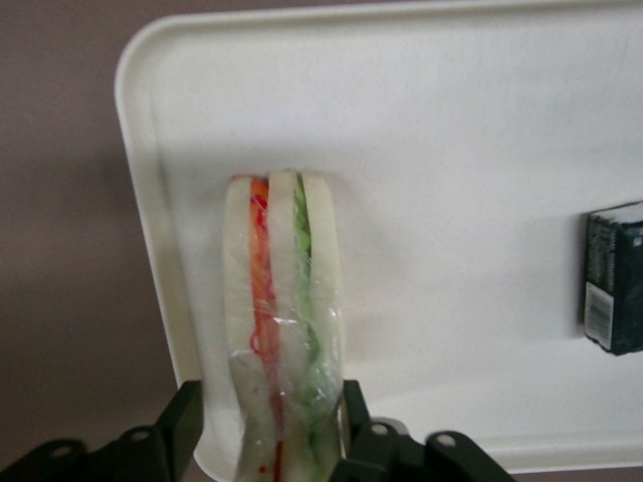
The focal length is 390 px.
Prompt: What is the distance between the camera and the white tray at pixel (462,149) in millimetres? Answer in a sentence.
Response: From the viewpoint of this photo, the white tray at pixel (462,149) is 193 millimetres away.

